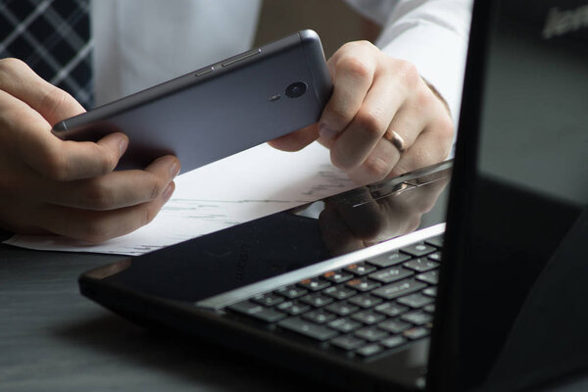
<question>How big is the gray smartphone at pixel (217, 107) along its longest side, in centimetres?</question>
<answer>Estimated 16.1cm.</answer>
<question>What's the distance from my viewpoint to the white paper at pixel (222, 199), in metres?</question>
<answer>Roughly 0.760m from the viewpoint.</answer>
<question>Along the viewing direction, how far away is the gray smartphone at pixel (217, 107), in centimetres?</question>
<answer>Its depth is about 68.4cm.</answer>
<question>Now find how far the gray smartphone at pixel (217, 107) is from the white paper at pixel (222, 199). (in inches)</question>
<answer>Estimated: 3.7in.</answer>
